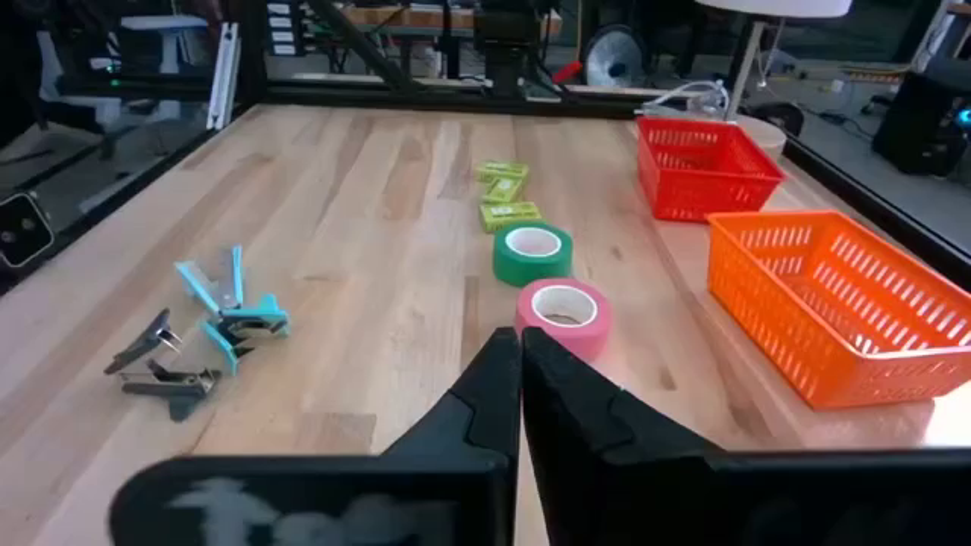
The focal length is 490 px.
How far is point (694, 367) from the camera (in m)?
0.313
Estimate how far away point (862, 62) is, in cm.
418.8
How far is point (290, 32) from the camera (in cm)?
164.5
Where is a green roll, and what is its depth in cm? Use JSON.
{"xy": [534, 244], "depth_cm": 39.4}
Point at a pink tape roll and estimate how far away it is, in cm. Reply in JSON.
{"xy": [562, 305], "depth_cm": 33.4}
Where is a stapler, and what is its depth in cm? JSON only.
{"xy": [153, 351], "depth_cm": 28.4}
